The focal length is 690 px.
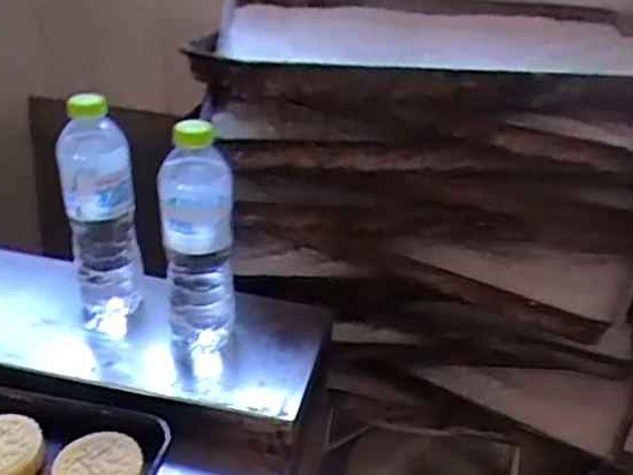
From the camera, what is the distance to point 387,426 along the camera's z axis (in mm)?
955

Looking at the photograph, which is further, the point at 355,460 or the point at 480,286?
the point at 355,460

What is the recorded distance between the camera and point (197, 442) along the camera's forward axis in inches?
25.69

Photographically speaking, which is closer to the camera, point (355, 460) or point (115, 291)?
point (115, 291)

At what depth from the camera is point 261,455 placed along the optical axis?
0.650 metres

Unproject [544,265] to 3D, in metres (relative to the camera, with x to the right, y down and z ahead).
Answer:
(0.288, 0.036, 0.859)

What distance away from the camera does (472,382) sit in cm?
93.8

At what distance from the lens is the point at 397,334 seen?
0.915 m

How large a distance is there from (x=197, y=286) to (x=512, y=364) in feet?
1.581

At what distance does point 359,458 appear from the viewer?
3.600 feet

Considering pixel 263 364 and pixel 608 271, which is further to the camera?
pixel 608 271

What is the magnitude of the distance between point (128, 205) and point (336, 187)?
0.852ft

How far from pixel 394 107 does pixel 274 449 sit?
36.3 cm

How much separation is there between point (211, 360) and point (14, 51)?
96.4 cm

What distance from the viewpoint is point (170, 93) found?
1.250 m

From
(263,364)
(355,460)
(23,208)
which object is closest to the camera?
(263,364)

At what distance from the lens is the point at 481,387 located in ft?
3.051

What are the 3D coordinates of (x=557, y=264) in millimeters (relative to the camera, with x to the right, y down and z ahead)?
(306, 34, 865)

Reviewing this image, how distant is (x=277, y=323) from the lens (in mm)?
737

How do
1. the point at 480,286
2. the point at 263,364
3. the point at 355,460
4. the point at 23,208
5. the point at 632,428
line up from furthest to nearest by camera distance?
the point at 23,208 → the point at 355,460 → the point at 632,428 → the point at 480,286 → the point at 263,364

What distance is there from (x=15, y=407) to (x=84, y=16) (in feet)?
2.744

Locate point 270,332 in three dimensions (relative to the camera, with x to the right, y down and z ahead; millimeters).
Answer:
(-49, 100, 728)

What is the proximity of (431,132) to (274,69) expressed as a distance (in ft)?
0.610
